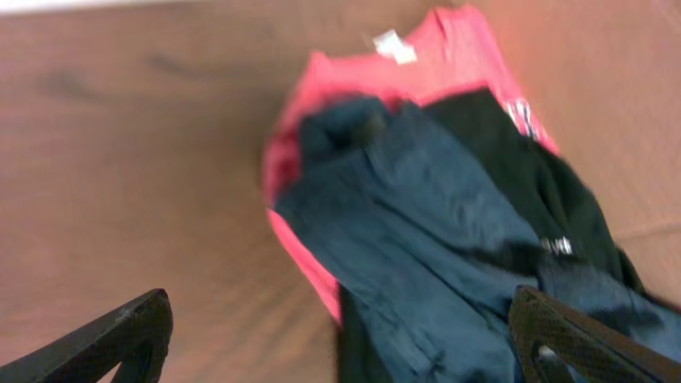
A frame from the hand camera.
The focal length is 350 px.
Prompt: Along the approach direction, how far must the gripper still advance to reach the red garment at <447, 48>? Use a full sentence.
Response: Measured along the approach axis, the fingertips are short of the red garment at <447, 48> by 37.6 centimeters.

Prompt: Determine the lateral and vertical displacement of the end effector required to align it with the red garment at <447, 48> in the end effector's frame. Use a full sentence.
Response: The planar move that aligns the end effector with the red garment at <447, 48> is 13.0 centimeters right and 5.5 centimeters up.

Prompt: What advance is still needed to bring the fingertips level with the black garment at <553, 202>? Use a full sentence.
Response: The approach-axis offset between the TCP and the black garment at <553, 202> is 26.0 centimeters.

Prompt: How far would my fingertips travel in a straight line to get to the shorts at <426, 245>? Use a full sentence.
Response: From the end effector fingertips to the shorts at <426, 245> it is 20.6 centimeters.

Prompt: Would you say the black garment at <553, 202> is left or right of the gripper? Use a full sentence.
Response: Relative to the gripper, the black garment at <553, 202> is on the right.

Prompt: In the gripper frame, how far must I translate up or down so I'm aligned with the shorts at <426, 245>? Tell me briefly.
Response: It's 8.9 centimeters down.

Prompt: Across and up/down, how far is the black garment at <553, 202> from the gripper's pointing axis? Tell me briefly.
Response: The gripper should go 23.1 centimeters right and 9.4 centimeters down.

